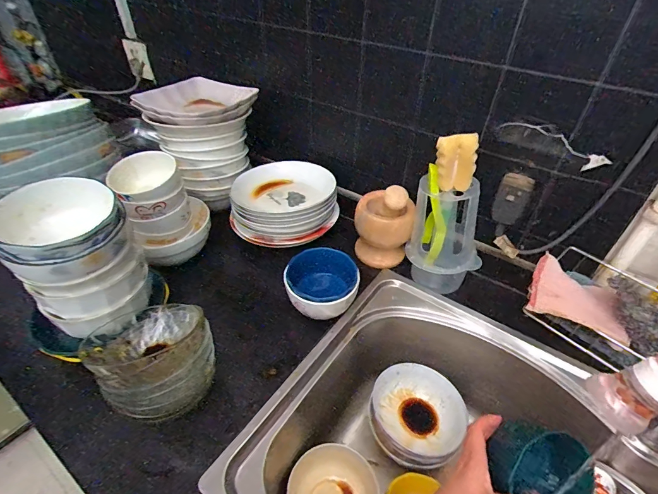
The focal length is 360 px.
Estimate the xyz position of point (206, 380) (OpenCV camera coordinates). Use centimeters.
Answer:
(-14.3, 15.7, 42.5)

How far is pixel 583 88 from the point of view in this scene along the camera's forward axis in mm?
445

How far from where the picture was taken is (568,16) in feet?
1.390

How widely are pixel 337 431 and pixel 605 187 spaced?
53.0 cm

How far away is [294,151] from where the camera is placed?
30.22 inches

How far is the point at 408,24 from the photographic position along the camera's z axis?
0.524 m

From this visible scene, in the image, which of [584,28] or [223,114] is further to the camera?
[223,114]

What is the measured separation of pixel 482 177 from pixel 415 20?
0.248 m

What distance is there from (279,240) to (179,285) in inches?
7.22

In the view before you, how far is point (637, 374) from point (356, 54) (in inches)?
21.85

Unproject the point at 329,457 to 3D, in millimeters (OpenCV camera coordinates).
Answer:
(1, 333, 573)

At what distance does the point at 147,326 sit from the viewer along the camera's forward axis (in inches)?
17.83

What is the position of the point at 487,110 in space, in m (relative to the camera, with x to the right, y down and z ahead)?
(0.230, -0.198, 0.528)

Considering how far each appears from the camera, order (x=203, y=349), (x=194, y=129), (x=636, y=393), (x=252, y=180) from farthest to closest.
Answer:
(x=252, y=180) → (x=194, y=129) → (x=203, y=349) → (x=636, y=393)

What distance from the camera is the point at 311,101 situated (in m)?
0.698

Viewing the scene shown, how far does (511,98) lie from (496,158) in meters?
0.084

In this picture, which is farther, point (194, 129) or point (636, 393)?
point (194, 129)

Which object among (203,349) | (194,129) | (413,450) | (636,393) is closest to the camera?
(636,393)

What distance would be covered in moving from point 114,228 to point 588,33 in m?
0.592

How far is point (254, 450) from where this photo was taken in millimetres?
431

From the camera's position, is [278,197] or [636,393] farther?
[278,197]

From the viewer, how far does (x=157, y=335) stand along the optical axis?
17.70 inches

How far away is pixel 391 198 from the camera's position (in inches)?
22.04
